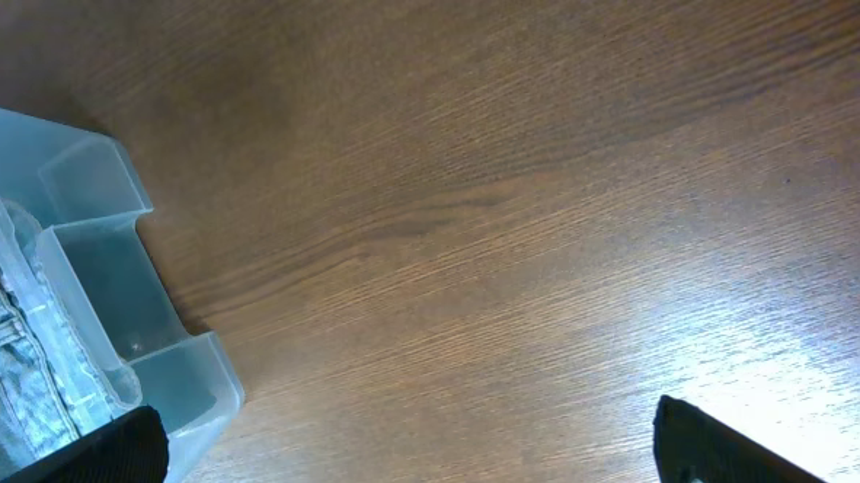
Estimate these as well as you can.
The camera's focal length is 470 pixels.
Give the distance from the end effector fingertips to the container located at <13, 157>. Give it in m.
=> The gap is 0.345 m.
